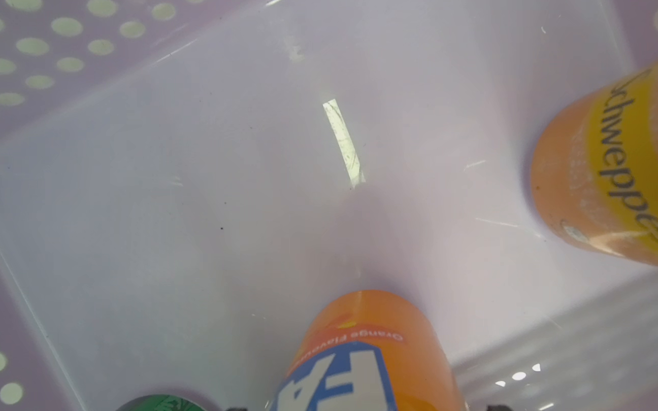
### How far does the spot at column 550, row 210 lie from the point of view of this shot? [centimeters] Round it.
14

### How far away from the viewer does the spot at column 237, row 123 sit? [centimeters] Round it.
16

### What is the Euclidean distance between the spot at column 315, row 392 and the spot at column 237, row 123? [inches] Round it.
5

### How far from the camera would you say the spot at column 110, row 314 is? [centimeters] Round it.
17

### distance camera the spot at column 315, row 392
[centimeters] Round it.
7

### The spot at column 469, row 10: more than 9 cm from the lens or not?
yep

